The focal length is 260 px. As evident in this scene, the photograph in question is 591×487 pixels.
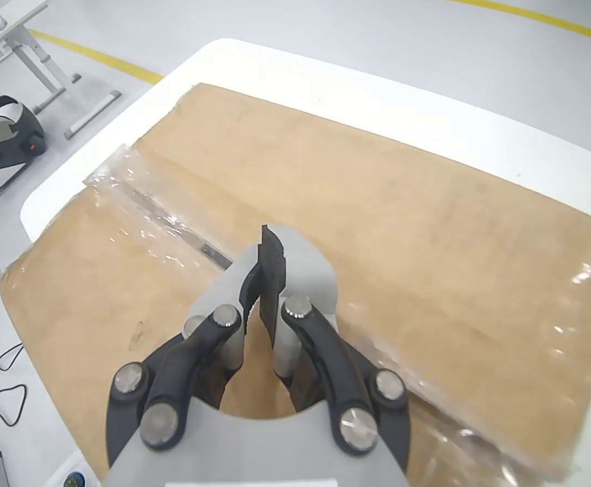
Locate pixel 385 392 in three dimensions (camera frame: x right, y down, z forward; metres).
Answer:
(0.023, 0.039, 0.069)

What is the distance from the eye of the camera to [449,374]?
10.8cm

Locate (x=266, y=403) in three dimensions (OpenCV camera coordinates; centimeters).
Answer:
(-1.3, 7.3, 11.6)

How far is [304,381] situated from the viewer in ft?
0.26

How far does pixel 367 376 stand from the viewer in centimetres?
7.5

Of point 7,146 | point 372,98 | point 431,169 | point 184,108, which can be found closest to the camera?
point 431,169

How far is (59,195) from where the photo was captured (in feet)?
1.45

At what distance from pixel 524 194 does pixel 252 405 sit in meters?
0.17

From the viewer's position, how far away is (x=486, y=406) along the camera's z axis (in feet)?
0.33

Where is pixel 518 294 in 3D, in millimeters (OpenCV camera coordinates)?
(96, 22, 119)

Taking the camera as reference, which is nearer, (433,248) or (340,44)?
(433,248)

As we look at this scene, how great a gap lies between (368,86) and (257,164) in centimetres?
35.9

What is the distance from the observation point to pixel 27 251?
0.567ft

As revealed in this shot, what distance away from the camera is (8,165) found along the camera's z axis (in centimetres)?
132.2

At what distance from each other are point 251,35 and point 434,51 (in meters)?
1.14

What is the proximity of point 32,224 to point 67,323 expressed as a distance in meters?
0.45

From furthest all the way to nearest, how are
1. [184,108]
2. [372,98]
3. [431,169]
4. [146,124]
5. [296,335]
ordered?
[146,124] > [372,98] > [184,108] > [431,169] > [296,335]

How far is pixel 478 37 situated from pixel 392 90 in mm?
1499

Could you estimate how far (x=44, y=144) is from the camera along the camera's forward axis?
1.48 metres

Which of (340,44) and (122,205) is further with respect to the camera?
(340,44)

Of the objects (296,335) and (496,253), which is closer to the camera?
(296,335)

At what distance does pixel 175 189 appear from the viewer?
17.5 cm

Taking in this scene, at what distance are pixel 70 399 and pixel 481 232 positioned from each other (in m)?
0.23
